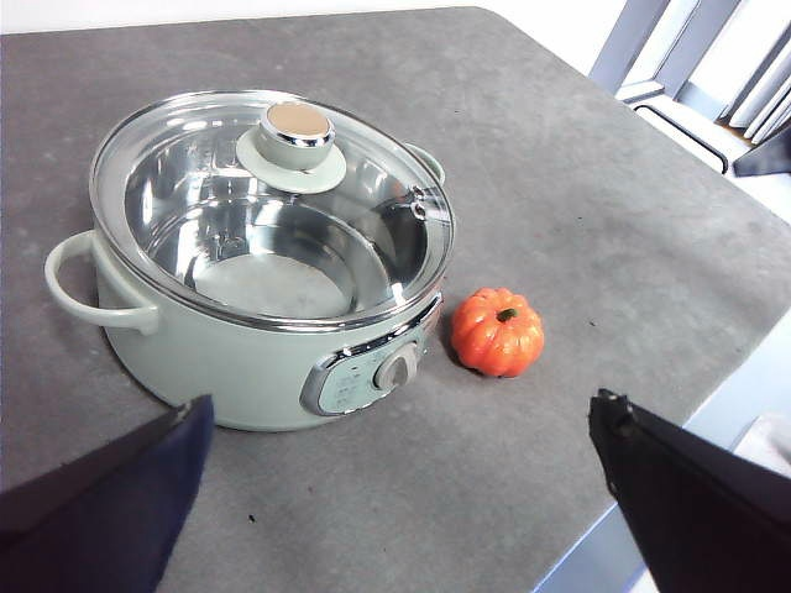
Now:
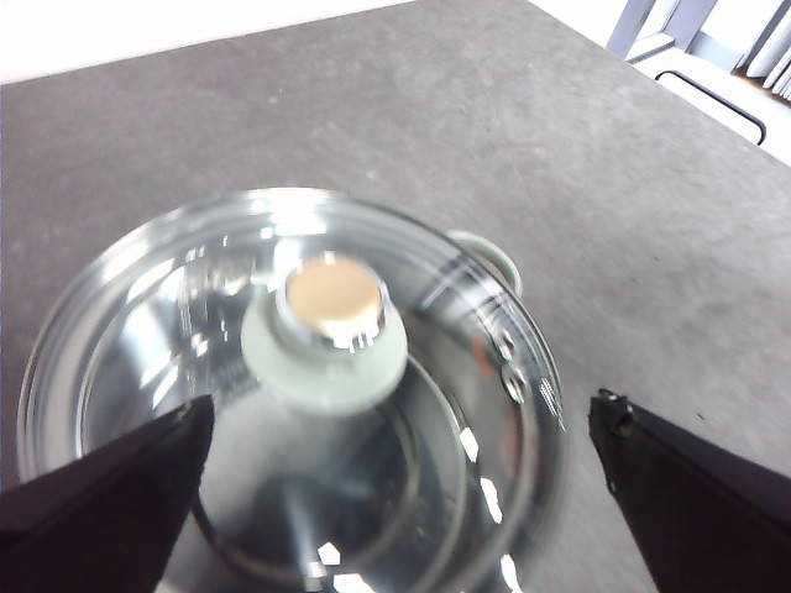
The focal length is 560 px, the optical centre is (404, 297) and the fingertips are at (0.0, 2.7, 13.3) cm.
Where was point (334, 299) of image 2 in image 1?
[298, 123]
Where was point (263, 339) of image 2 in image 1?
[251, 150]
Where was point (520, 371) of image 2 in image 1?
[425, 207]
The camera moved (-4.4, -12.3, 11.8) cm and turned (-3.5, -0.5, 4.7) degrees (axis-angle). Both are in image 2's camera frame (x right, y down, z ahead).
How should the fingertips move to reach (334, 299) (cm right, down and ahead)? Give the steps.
Match in image 1: (298, 123)
Lens distortion: small
Without the rotation = (298, 123) rotated by (3.5, 0.5, -4.7) degrees = (285, 94)
Disparity in y = 94 - 299 = -205 px
Pixels from centre = 94 - 297 = -203 px
Depth = (focal length * move down - pixels from centre * move ahead) / disparity = (560 * (-12.3) - (-203) * 11.8) / (-205) = (-6888 - (-2395.4)) / (-205) = -4492.6 / (-205) = 21.9 cm
Right of the camera = (x - centre x) * depth / focal length = (334 - 404) * 21.9 / 560 = -2.7 cm
Down from the camera = (y - centre y) * depth / focal length = (299 - 297) * 21.9 / 560 = 0.1 cm
Offset = (right, down, depth) - fingertips = (-2.7, 0.1, 21.9) - (0.0, 2.7, 13.3) = (-2.7, -2.6, 8.6) cm
If I closed now, would that point be between the fingertips? no
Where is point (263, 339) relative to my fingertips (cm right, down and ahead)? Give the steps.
Match in image 1: (251, 150)
Lens distortion: small
Without the rotation = (251, 150) rotated by (3.5, 0.5, -4.7) degrees = (241, 126)
Disparity in y = 126 - 339 = -213 px
Pixels from centre = 126 - 297 = -171 px
Depth = (focal length * move down - pixels from centre * move ahead) / disparity = (560 * (-12.3) - (-171) * 11.8) / (-213) = (-6888 - (-2017.8)) / (-213) = -4870.2 / (-213) = 22.9 cm
Right of the camera = (x - centre x) * depth / focal length = (263 - 404) * 22.9 / 560 = -5.8 cm
Down from the camera = (y - centre y) * depth / focal length = (339 - 297) * 22.9 / 560 = 1.7 cm
Offset = (right, down, depth) - fingertips = (-5.8, 1.7, 22.9) - (0.0, 2.7, 13.3) = (-5.8, -1.0, 9.6) cm
If I closed now, would that point be between the fingertips? no
